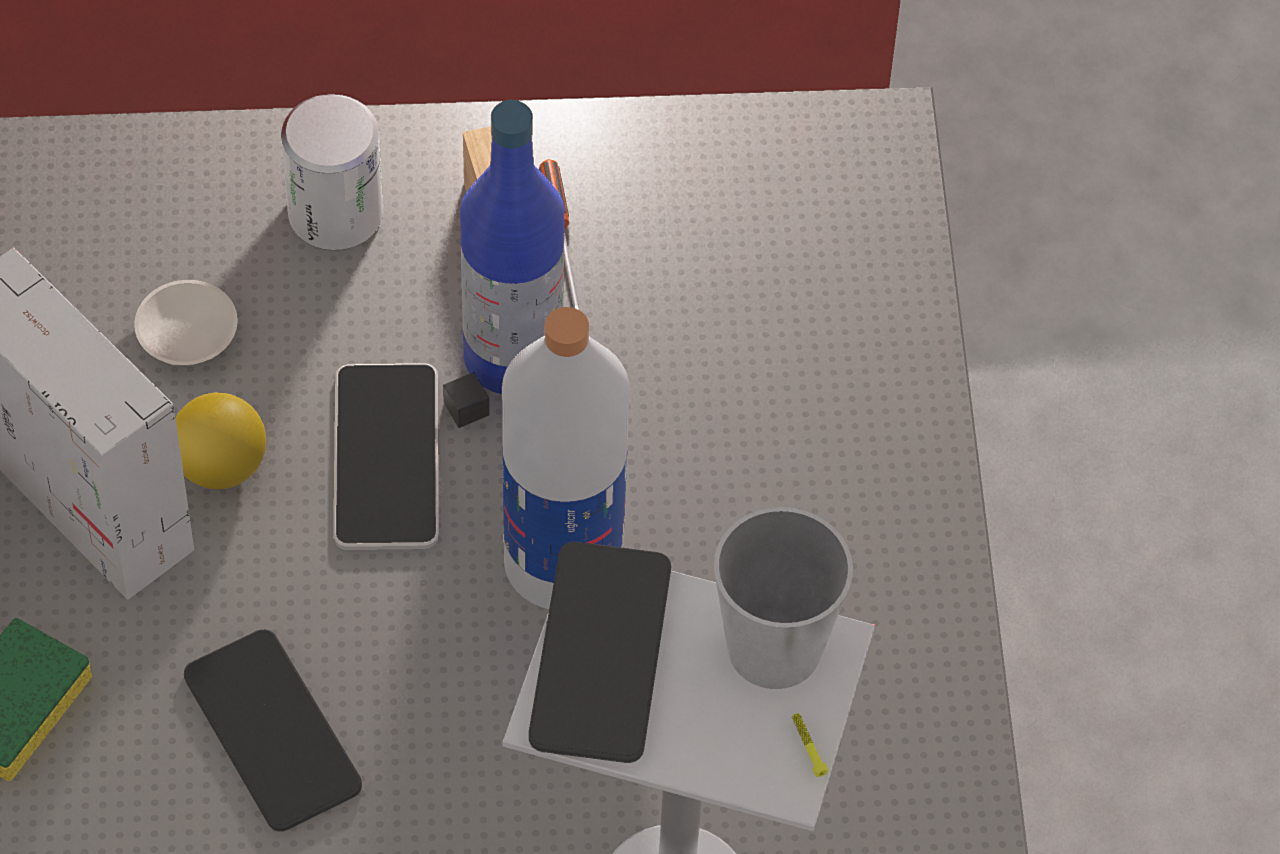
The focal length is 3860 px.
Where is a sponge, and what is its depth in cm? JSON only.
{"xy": [34, 690], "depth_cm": 275.9}
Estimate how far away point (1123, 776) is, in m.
3.651
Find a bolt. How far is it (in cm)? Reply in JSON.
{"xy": [810, 747], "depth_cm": 241.9}
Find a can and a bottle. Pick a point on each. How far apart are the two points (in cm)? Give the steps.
Can: at (332, 172), depth ~ 291.1 cm
Bottle: at (509, 250), depth ~ 277.5 cm
Gap in the image plane ~ 15.3 cm
Depth gap = 291.1 - 277.5 = 13.6 cm
Total distance = sqrt(gap in the image plane**2 + depth gap**2) = sqrt(15.3**2 + 13.6**2) = 20.5 cm
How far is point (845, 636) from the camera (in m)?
2.471
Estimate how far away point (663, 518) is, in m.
2.880
